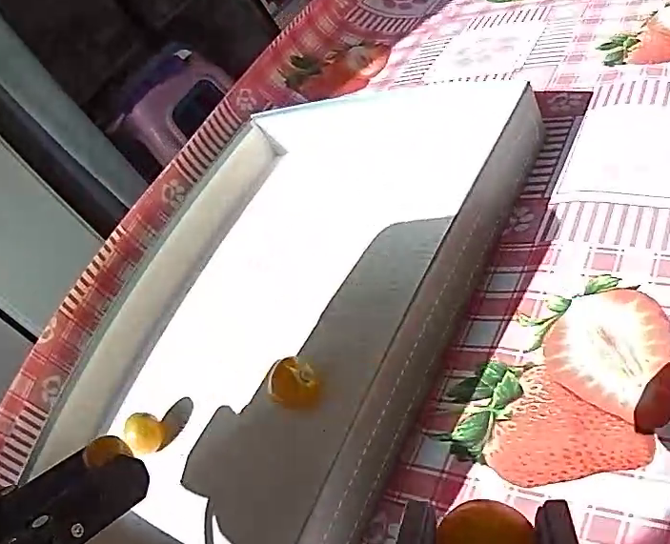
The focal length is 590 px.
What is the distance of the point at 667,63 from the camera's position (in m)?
0.271

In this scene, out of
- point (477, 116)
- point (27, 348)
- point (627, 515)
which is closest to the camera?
point (627, 515)

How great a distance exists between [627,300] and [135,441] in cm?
22.9

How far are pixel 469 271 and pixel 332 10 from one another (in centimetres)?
34.7

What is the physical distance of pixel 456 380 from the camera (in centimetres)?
21.4

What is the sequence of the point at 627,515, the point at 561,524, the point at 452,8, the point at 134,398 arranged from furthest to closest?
the point at 452,8
the point at 134,398
the point at 627,515
the point at 561,524

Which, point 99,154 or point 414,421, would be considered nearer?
point 414,421

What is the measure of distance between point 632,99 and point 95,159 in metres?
1.249

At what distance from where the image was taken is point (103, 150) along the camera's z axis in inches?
50.76

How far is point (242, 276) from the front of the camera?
0.332 metres

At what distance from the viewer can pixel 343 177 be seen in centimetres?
34.4

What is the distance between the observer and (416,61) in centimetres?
42.0

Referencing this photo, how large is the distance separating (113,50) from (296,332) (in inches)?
66.26

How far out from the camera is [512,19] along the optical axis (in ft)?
1.296

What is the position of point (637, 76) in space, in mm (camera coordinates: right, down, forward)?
(154, -113, 275)

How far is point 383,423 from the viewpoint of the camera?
195mm

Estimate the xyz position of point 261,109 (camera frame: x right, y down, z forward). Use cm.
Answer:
(-6.0, -12.4, 43.7)

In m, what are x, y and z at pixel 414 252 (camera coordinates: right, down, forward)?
(0.036, -0.009, 0.268)

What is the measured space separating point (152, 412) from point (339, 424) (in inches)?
4.95

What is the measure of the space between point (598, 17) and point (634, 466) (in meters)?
0.313

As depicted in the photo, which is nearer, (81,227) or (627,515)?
(627,515)

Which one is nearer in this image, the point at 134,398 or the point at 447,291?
the point at 447,291

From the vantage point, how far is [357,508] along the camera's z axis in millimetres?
188
